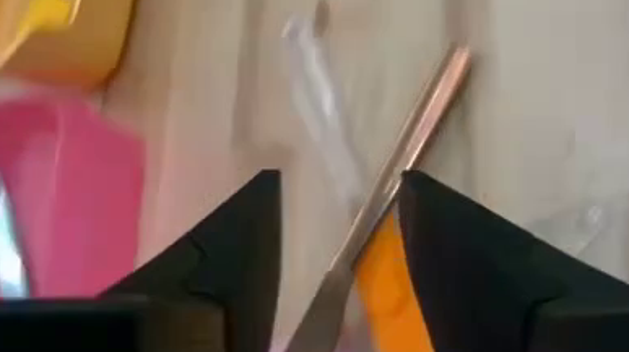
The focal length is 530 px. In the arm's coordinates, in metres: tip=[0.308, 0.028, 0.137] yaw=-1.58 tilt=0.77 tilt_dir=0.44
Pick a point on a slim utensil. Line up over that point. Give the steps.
Slim utensil: pixel (312, 344)
Spot straight below the gripper: (440, 235)
Error right in the picture ≈ -0.059 m
Error up in the picture ≈ -0.045 m
Picture right, in the arm's axes = (cos(yaw), sin(yaw)) = (cos(-1.58), sin(-1.58)) = (-0.009, -1.000)
Picture up, in the arm's axes = (-sin(yaw), cos(yaw)) = (1.000, -0.009)
Move = error right × picture right + error up × picture up = -0.059 × (-0.009, -1.000) + (-0.045) × (1.000, -0.009) = (-0.044, 0.059) m
Goal = tip + move = (0.308, 0.028) + (-0.044, 0.059) = (0.264, 0.087) m
Length of the move = √((-0.044)² + 0.059²) = 0.074 m
Lined up to begin with (within 0.02 m)? 0.074 ≥ 0.02, so no
